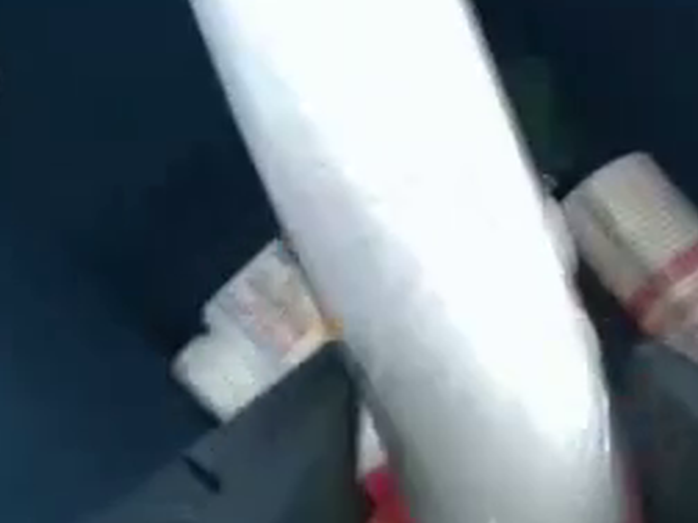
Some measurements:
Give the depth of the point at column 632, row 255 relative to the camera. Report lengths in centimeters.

Depth: 34.4cm.

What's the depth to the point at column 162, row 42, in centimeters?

It's 28.2cm away.

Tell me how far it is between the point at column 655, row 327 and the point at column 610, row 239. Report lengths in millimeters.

39mm

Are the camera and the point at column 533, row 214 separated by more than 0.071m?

Yes.

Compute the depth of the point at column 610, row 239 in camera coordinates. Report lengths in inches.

13.8in.

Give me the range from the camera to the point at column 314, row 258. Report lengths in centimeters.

The camera is 9.5cm from the point at column 314, row 258.

